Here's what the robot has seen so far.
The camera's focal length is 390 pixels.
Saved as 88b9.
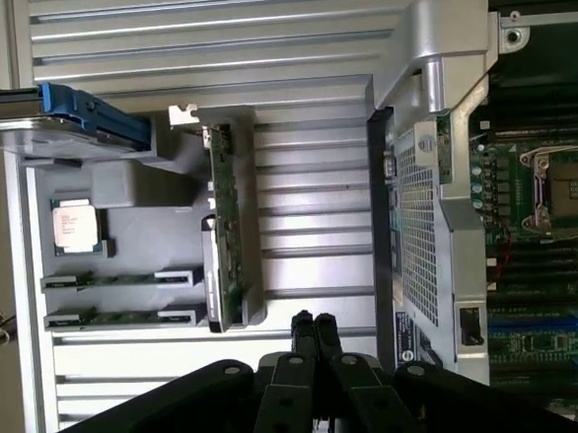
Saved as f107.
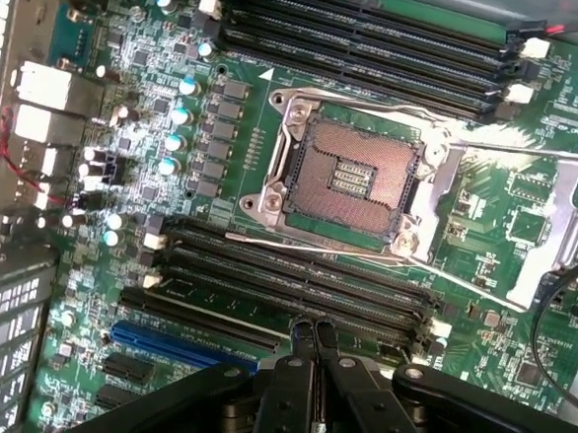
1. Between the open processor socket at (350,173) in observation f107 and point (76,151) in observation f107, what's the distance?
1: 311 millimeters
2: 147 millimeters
2
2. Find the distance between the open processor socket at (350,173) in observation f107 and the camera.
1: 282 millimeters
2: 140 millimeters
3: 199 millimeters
3
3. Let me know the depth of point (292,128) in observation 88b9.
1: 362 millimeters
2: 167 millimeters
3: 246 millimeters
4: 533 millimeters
1
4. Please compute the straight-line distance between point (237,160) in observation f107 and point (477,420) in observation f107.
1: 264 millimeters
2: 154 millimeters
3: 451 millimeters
2
